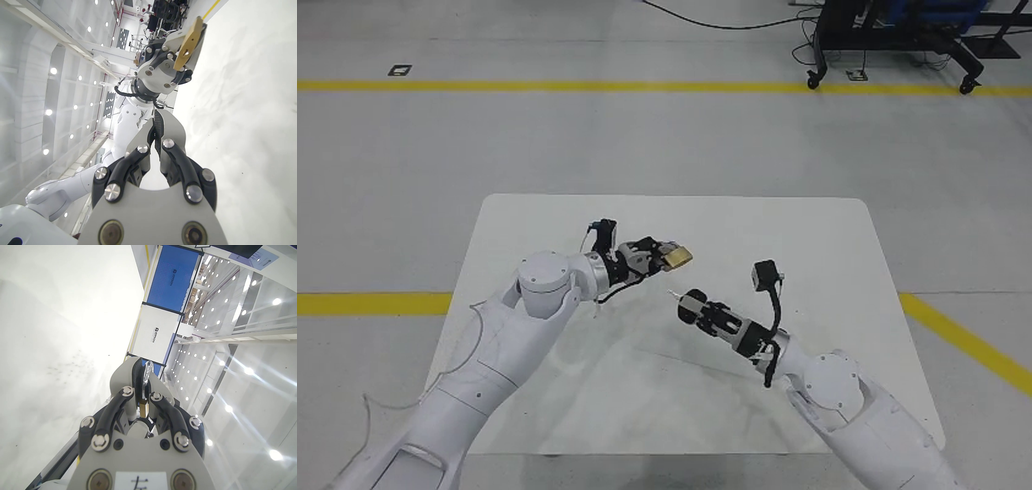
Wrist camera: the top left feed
the depth at the padlock near (188,49)? Report lengths in cm.
Answer:
around 11.8 centimeters
Which is farther away in this picture, point (265,122) or point (210,50)?
Answer:
point (210,50)
Could you tell me how far apart the padlock near (188,49) and point (209,153) really are? Report lengths in cm.
Answer:
around 25.6 centimeters
Along the camera's depth axis, how much farther is point (45,97) than point (30,101)? Report lengths in cm.
Answer:
around 40.8 centimeters
Does point (209,153) or point (83,37) sit farther from the camera?
Answer:
point (83,37)
Depth to point (220,143), please. Report lengths in cm.
Answer:
around 25.0 centimeters
Measure point (83,37) to point (220,143), straight line. Report lengths in cm.
Answer:
around 539.9 centimeters
Please estimate how far point (210,50) lies from point (265,122). Report lengths in cm.
Answer:
around 32.1 centimeters
